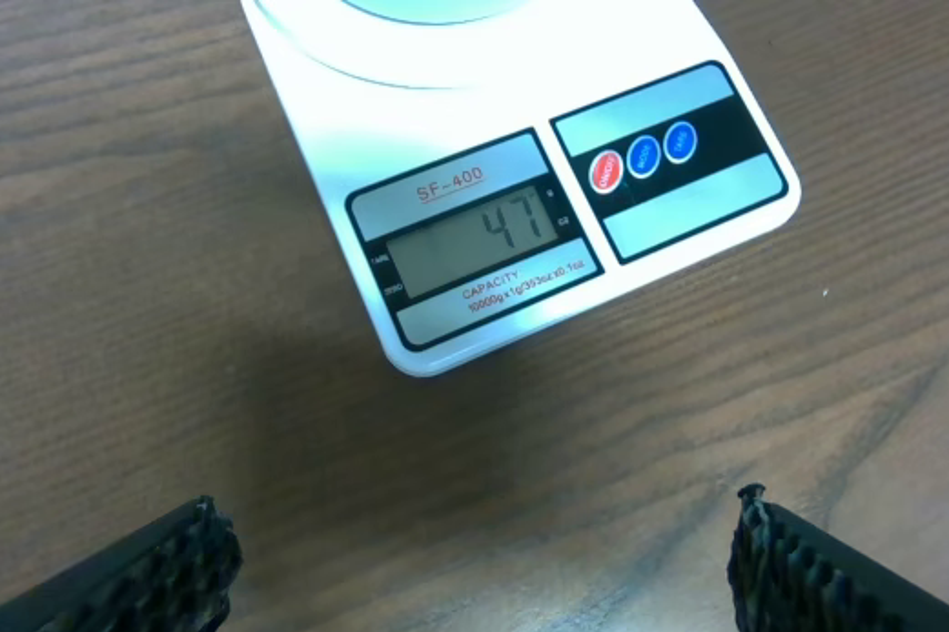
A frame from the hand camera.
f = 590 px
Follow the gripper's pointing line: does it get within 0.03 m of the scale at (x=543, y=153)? No
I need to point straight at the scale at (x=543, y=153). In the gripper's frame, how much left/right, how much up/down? 0.8 in to the right and 1.5 in up
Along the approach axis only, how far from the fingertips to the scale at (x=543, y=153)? Roughly 5.2 in
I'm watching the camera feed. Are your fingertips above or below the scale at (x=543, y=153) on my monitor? Below
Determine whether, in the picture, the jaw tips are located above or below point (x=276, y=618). Above
